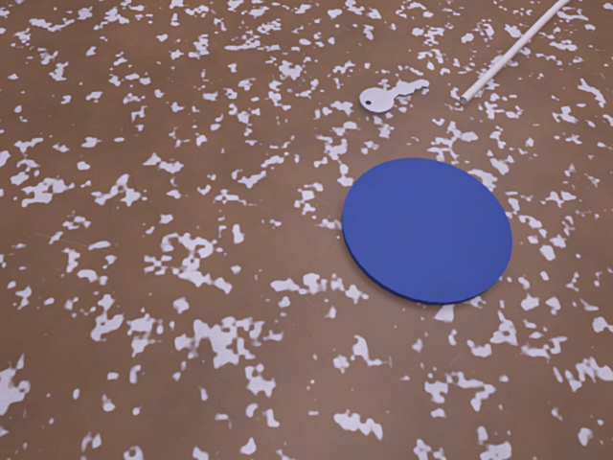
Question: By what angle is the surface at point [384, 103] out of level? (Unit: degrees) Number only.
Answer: 0

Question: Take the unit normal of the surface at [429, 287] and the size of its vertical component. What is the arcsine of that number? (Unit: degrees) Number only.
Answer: 90

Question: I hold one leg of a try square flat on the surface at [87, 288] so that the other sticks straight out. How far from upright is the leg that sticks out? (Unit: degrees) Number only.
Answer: 0

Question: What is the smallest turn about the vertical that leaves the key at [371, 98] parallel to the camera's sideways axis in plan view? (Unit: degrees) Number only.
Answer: 37

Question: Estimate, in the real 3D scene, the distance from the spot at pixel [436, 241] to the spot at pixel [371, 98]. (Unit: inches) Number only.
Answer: 4

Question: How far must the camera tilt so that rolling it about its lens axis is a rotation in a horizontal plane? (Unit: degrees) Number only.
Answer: 32

